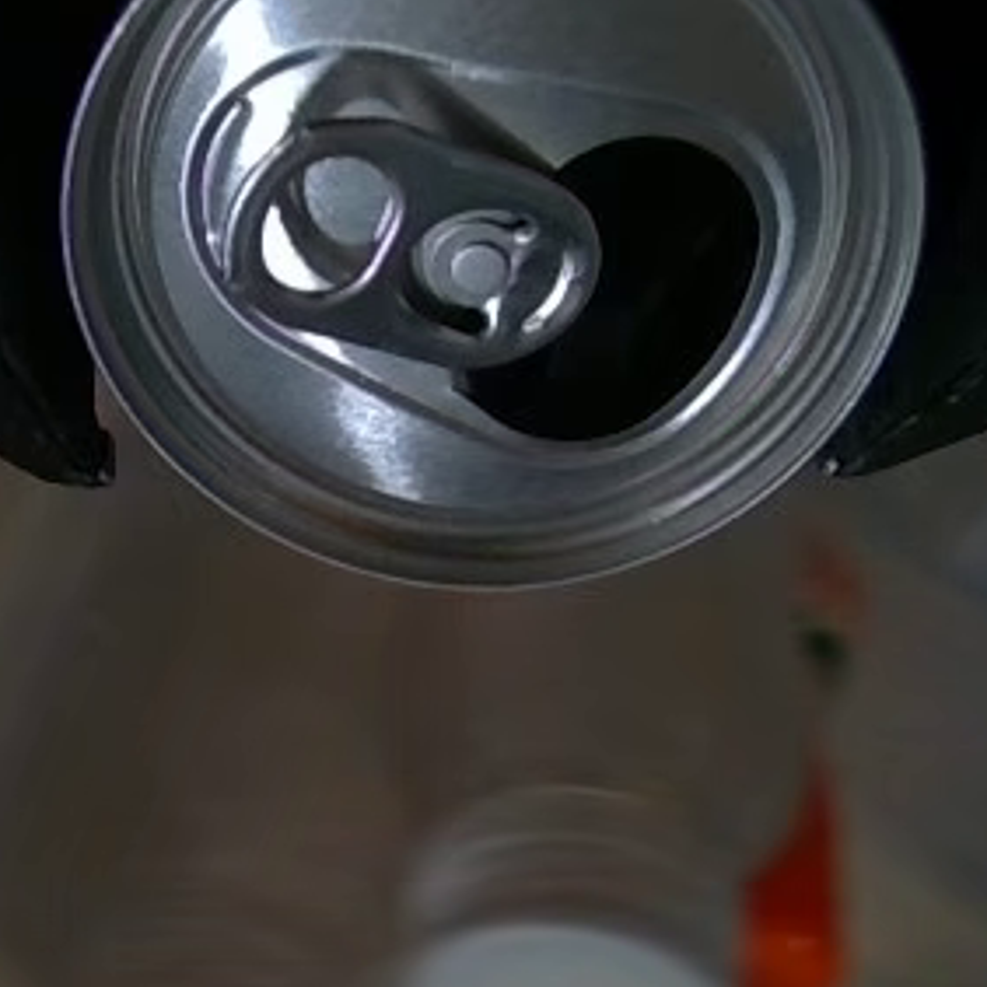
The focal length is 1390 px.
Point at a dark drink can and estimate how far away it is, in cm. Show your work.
Position in the image: (498, 145)
Edges: (68, 175), (922, 175)
Size in pixels = 922 - 68 = 854 px
Actual size ≈ 4.9 cm
Distance = focal length · actual size / size in pixels = 1390 · 4.9 / 854 = 8.0 cm
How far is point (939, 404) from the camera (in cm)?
9.2
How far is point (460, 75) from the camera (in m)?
0.08
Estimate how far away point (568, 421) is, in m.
0.09
